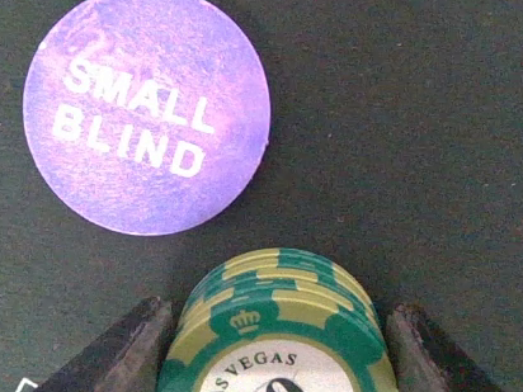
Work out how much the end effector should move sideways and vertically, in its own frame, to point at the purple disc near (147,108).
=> Left 0.025 metres and up 0.039 metres.
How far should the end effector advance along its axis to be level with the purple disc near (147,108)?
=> 0.015 metres.
